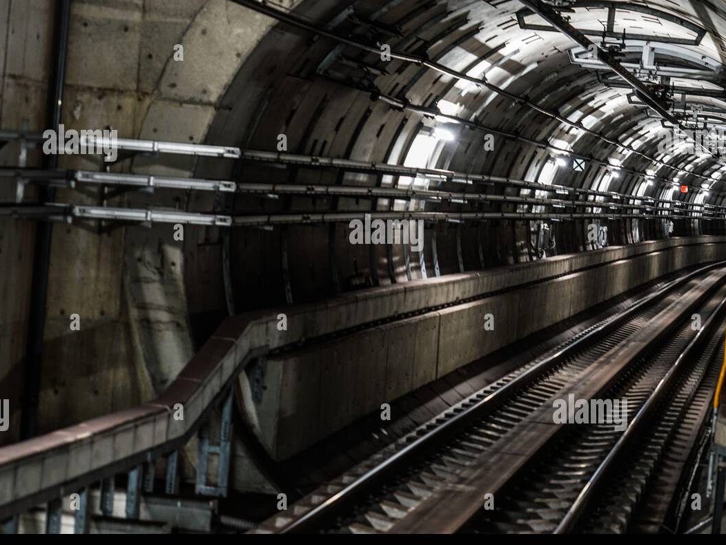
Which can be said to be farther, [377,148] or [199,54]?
[377,148]

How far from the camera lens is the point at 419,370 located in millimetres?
15972

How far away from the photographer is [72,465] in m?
7.91

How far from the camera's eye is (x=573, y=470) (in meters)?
12.8

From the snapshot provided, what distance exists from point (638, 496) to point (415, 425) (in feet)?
13.6

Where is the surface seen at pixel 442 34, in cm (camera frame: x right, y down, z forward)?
(116, -349, 1531)

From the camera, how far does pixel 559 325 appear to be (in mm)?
26156

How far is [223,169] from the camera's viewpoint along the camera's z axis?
37.8ft

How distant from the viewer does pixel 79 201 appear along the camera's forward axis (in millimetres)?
10821

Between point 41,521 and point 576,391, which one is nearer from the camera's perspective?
point 41,521

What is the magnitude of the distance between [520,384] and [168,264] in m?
7.82

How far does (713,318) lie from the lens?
95.5 ft

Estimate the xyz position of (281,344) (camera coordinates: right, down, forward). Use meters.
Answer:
(-0.91, 0.80, 11.67)

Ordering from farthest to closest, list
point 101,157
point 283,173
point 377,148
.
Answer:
point 377,148 > point 283,173 > point 101,157

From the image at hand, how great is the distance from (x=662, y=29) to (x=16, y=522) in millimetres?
13287

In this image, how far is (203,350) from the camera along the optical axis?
1047 centimetres

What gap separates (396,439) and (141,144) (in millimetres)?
5788

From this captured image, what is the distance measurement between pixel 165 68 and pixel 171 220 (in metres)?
1.65

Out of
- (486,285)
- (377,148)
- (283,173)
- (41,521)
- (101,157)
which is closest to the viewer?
(41,521)

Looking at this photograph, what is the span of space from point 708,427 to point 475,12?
6.84 metres

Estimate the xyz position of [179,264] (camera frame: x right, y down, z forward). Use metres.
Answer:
(-1.91, -0.09, 10.97)

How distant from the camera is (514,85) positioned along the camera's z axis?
65.5 ft
